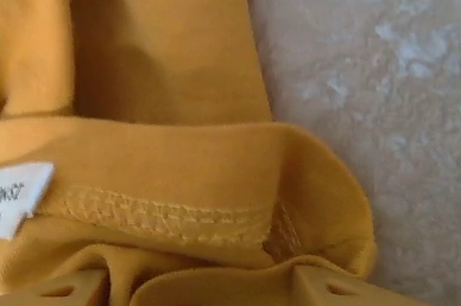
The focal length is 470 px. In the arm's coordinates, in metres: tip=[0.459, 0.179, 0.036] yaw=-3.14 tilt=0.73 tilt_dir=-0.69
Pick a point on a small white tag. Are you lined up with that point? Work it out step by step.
Small white tag: pixel (6, 193)
Where the gripper would land if it went straight down: (201, 288)
Error right in the image ≈ -0.040 m
Error up in the image ≈ 0.017 m
Image right, in the arm's axes = (cos(yaw), sin(yaw)) = (cos(-3.14), sin(-3.14)) = (-1.000, -0.002)
Image up, in the arm's axes = (-sin(yaw), cos(yaw)) = (0.002, -1.000)
Move = error right · image right + error up · image up = -0.040 · (-1.000, -0.002) + 0.017 · (0.002, -1.000) = (0.040, -0.017) m
New position = tip + move = (0.459, 0.179) + (0.040, -0.017) = (0.499, 0.162) m
Length of the move = √(0.040² + (-0.017)²) = 0.043 m
Lined up (within 0.02 m)? 0.043 ≥ 0.02, so no
